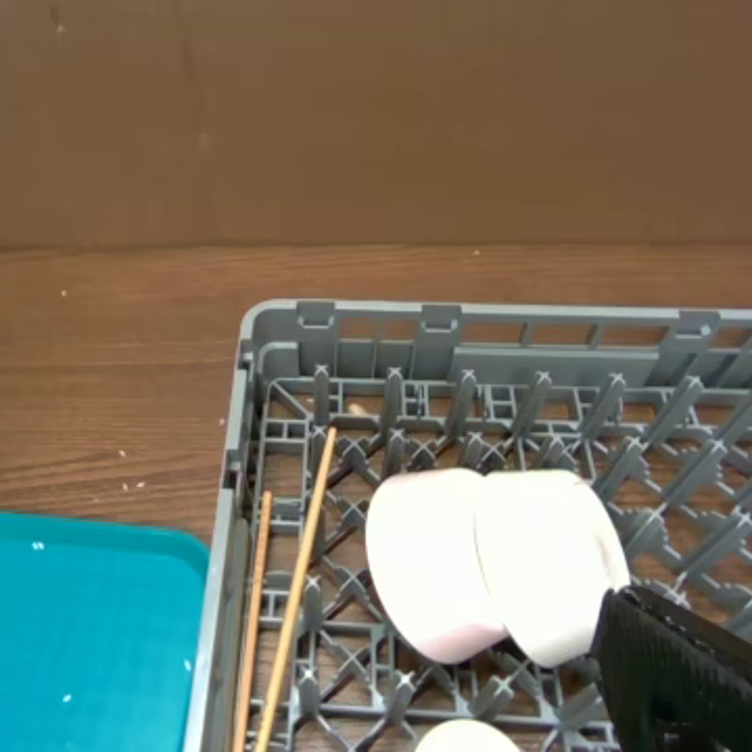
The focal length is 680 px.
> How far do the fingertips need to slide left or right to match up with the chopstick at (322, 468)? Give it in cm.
2.7 cm right
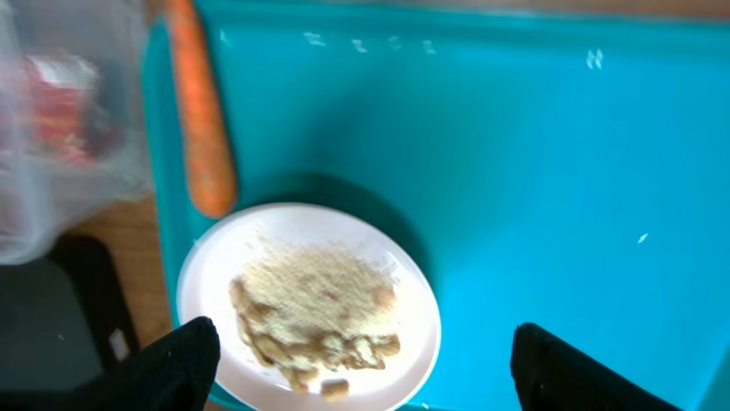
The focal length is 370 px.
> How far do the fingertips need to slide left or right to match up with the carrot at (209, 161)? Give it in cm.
9.2 cm left
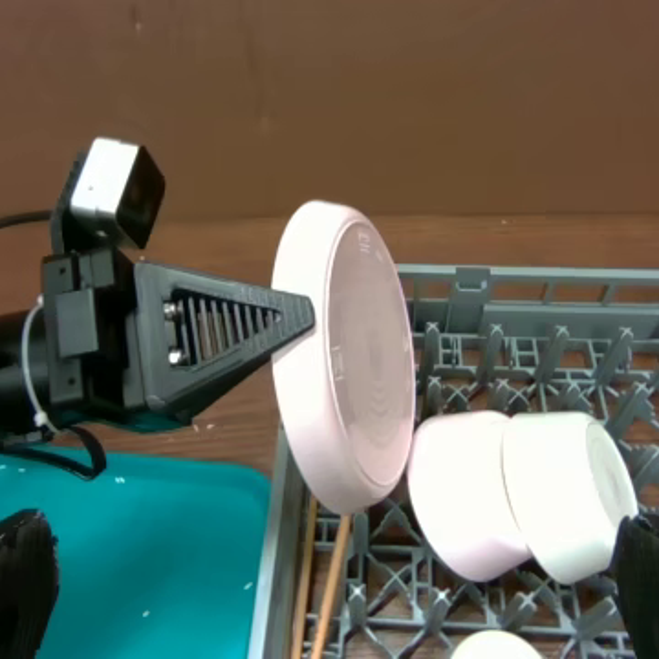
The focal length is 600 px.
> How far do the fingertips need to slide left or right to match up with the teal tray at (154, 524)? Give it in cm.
15.2 cm left
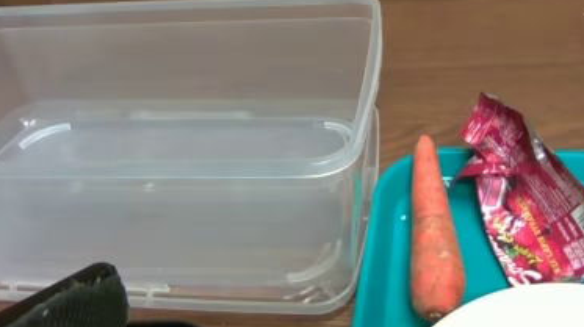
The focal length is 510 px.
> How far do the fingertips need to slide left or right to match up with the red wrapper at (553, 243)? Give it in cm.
10.1 cm right
